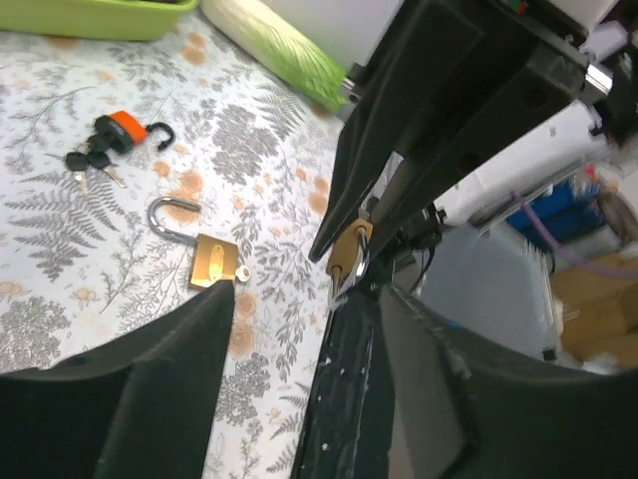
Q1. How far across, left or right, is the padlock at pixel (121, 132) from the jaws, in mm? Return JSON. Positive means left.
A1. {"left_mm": 219}

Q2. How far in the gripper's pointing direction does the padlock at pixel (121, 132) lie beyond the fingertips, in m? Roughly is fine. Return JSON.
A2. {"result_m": 0.30}

